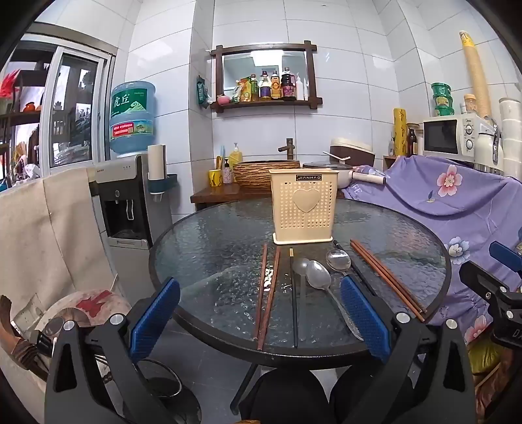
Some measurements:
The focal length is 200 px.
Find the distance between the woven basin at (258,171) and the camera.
Estimated at 97.3 cm.

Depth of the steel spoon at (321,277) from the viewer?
Depth: 28.1 cm.

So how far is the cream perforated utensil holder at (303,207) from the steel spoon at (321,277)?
I get 16.4 cm.

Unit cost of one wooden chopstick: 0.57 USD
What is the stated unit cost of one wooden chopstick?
0.57 USD

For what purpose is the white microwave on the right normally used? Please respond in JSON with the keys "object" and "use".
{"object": "microwave", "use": "heating or cooking food"}

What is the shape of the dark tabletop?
The dark tabletop is rounded.

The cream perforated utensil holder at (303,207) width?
It measures about 13.3 cm.

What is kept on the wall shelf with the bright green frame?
The shelf frame is brown; it holds bottles and jars.

